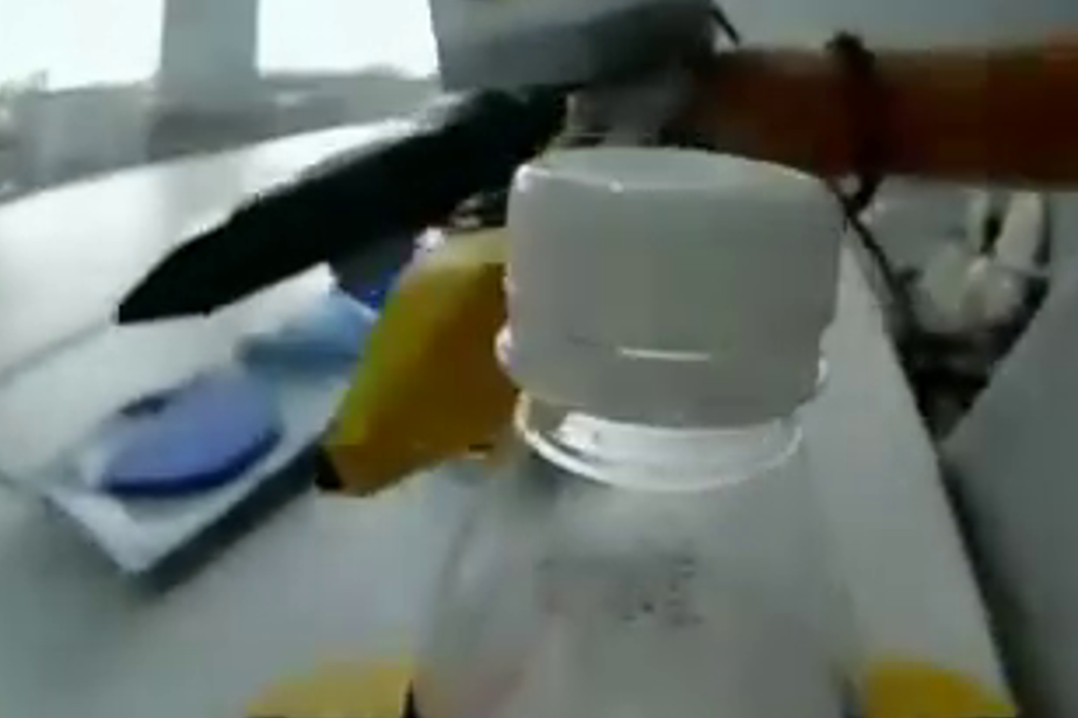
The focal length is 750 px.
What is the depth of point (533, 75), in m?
0.20
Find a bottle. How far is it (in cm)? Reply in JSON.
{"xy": [638, 656], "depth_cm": 7.1}
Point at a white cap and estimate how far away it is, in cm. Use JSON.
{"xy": [670, 271], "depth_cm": 6.7}
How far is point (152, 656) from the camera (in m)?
0.20
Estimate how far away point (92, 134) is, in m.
2.06
